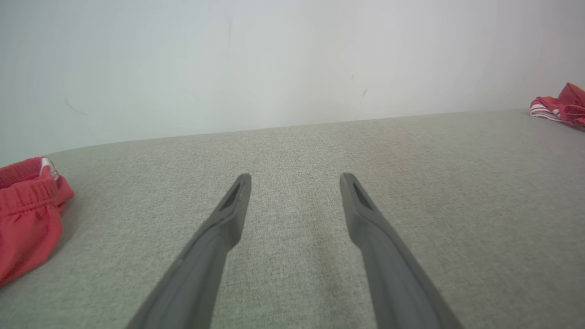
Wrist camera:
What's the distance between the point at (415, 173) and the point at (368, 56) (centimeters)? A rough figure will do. Approximately 35 centimeters.
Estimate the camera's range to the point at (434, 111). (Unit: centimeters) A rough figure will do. Somewhere near 54 centimeters.
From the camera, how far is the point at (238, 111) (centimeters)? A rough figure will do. Its depth is about 46 centimeters.
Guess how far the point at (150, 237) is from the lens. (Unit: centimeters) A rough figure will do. The camera is 15 centimeters from the point at (150, 237).
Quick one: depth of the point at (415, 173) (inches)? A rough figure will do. 8 inches from the camera.
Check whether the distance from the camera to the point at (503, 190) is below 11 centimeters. No
